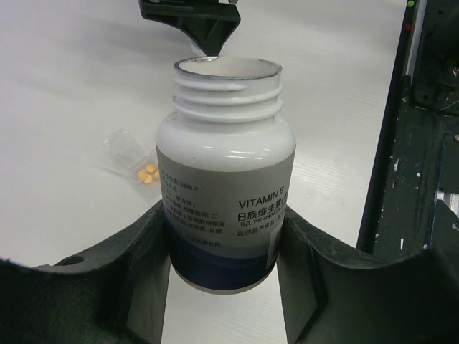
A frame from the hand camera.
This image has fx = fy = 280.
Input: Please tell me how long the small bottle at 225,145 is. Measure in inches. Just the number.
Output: 3.6
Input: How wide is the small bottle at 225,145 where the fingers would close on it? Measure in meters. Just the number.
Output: 0.045
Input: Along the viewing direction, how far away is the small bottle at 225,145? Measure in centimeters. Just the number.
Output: 8.3
